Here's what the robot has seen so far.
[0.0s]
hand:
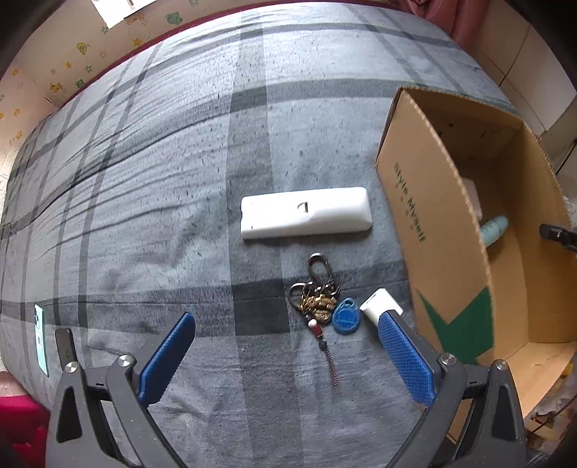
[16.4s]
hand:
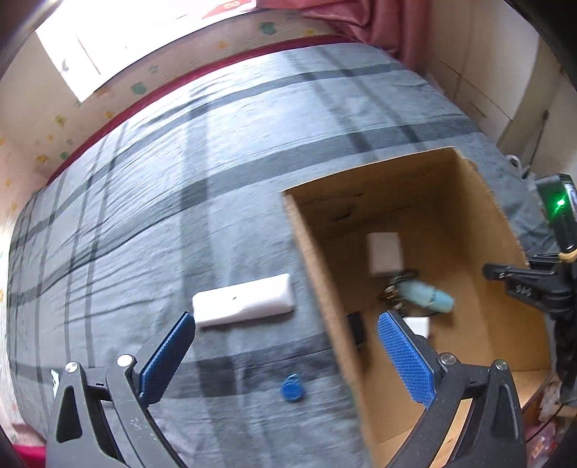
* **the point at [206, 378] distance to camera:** 243 mm
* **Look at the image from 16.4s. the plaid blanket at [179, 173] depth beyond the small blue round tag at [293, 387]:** 169 mm
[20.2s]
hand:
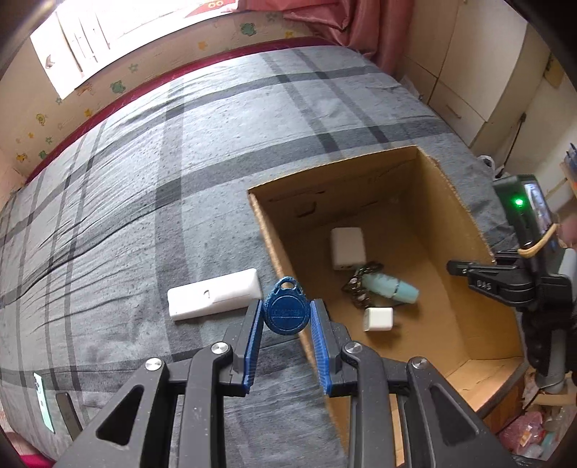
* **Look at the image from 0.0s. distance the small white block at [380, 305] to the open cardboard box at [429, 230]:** 79 mm
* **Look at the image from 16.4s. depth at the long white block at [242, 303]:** 260 mm
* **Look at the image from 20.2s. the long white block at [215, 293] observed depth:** 267 mm
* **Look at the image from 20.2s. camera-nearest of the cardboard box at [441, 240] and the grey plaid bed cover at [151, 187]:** the cardboard box
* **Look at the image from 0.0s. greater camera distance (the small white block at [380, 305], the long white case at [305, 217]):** the long white case
